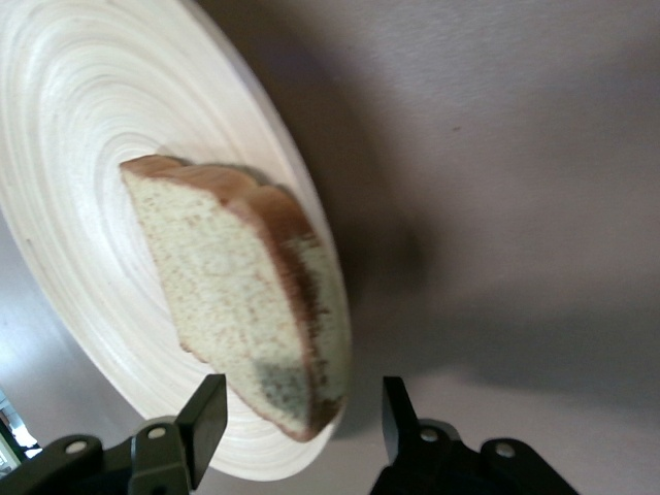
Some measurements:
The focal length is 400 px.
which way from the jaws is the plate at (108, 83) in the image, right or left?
left

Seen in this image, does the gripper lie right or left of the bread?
right

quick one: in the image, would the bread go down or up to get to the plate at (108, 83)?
up

